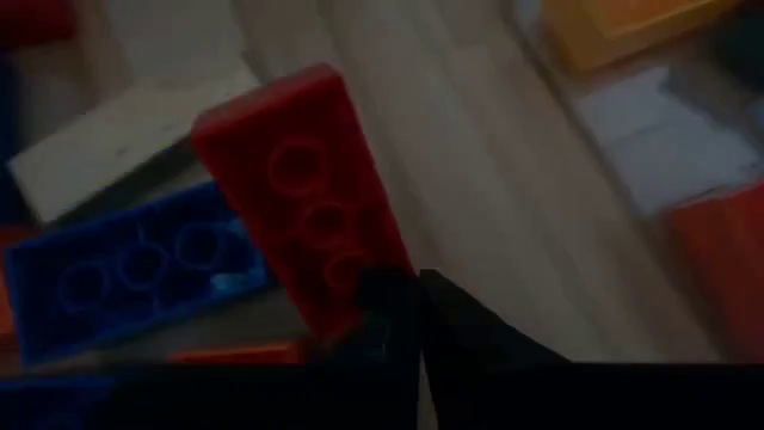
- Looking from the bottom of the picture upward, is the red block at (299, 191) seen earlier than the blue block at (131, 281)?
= no
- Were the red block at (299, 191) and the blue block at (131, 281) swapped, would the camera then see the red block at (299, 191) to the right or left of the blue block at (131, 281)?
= left
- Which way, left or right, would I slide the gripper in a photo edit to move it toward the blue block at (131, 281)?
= left
